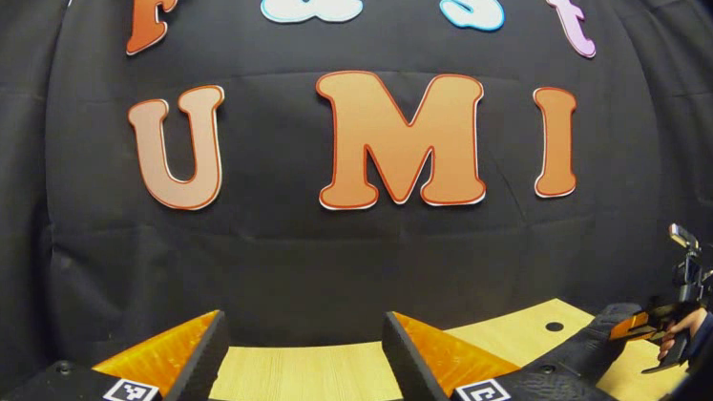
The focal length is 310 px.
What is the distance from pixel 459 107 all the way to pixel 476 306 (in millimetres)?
391

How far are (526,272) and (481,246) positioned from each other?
11.4 cm

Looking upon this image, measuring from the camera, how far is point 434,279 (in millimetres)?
502

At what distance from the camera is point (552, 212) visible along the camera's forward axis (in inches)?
17.28

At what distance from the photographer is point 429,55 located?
16.38 inches

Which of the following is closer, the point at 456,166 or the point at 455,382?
the point at 455,382

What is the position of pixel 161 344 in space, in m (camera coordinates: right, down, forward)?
(-0.076, 0.070, 0.094)

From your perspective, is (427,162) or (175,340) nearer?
(175,340)

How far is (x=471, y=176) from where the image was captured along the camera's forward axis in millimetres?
450

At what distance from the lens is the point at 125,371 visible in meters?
0.068

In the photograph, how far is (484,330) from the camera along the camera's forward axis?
501 mm

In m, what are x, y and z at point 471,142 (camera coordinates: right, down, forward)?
(0.180, -0.097, 0.439)

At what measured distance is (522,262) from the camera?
1.533ft

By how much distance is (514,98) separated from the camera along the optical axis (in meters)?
0.415

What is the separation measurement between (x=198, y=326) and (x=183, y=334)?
0.036 ft

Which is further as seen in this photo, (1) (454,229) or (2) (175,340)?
(1) (454,229)

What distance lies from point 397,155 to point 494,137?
157mm
